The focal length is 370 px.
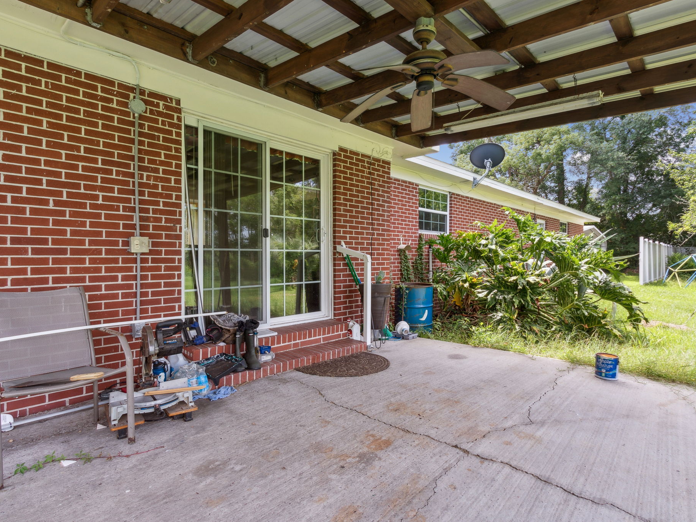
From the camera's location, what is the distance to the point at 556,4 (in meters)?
2.57

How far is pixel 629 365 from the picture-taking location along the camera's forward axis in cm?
357

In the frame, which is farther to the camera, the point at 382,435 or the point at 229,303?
the point at 229,303

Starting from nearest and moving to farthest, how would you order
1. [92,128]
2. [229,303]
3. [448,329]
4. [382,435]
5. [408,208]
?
[382,435] → [92,128] → [229,303] → [448,329] → [408,208]

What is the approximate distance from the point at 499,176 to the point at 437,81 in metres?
22.7

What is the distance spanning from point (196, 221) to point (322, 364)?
1848 millimetres

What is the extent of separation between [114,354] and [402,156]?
4572mm

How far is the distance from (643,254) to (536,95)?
9.56 metres

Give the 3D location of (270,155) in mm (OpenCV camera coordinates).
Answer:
(-850, -1168, 4176)

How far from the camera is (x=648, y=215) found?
66.5 feet

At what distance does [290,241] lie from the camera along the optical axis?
4.36 meters

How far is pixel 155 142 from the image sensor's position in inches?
126

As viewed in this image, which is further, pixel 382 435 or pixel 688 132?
pixel 688 132

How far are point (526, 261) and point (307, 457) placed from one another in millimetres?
4265

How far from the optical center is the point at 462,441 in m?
2.24

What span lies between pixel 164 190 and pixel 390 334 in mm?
3148

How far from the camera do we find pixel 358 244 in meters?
5.03

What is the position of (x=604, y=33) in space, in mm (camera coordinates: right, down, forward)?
(2034, -1800, 2895)

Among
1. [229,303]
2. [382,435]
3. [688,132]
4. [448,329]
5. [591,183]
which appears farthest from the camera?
[591,183]

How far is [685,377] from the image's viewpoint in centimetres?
320

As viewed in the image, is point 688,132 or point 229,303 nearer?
point 229,303

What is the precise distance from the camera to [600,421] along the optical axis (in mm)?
2492

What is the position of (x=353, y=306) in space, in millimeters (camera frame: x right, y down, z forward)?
(85, 595, 4925)
